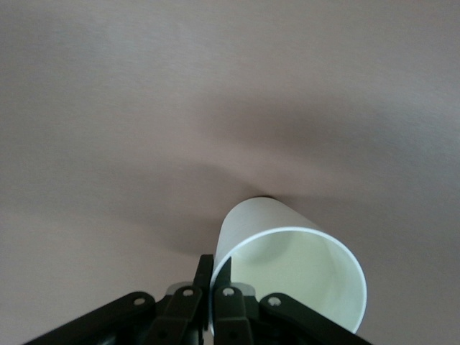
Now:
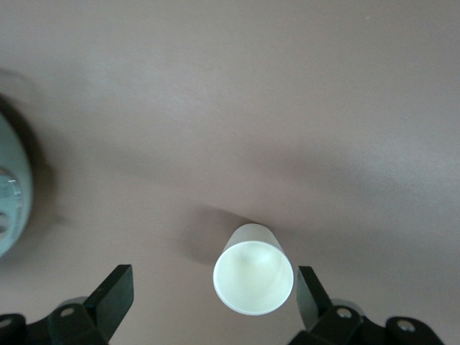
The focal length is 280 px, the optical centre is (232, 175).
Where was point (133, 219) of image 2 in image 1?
[51, 192]
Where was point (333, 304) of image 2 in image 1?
on the gripper
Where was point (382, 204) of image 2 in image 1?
out of view
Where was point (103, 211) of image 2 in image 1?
[2, 181]
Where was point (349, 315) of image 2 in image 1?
on the gripper
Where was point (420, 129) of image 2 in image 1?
out of view
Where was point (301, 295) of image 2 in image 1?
on the gripper
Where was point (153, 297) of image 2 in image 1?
hidden
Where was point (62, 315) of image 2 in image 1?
on the gripper
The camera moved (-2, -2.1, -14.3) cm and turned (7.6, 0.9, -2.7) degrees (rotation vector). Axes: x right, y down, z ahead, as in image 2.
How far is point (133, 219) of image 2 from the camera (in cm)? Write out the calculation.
Same point in image 1: (51, 192)
Lens distortion: small
Corrected for the turn = (51, 192) rotated by (-7.6, -0.9, 2.7) degrees = (40, 221)
Shift in x = 40 − 133 = -93 px
Pixels from centre = 40 − 232 = -192 px
Depth = (focal length × move right − pixels from centre × move ahead) ÷ shift = (280 × (-2) − (-192) × (-14.3)) ÷ (-93) = (-560 − 2745.6) ÷ (-93) = -3305.6 ÷ (-93) = 35.5 cm
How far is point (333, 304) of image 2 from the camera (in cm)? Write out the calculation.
Same point in image 1: it moves with the camera, so can't triangulate
Depth ≈ 11.6 cm
